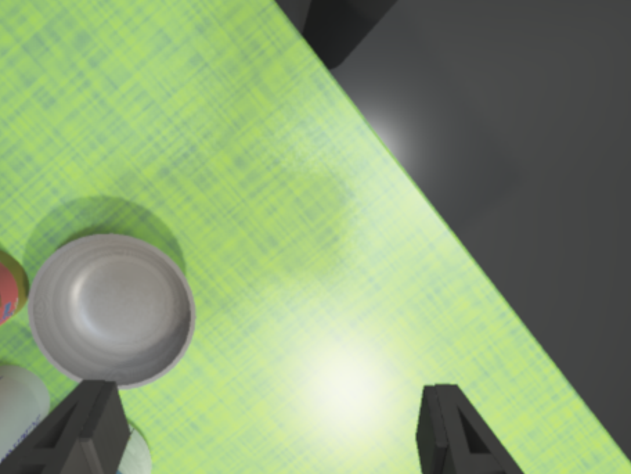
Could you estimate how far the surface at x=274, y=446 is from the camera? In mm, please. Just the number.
351
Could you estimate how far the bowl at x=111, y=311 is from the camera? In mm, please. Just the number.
321
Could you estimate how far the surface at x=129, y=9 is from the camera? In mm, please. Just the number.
295
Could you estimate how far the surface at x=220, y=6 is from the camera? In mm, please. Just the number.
298
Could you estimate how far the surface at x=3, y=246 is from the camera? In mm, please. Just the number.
312
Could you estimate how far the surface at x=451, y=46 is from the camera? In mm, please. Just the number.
965
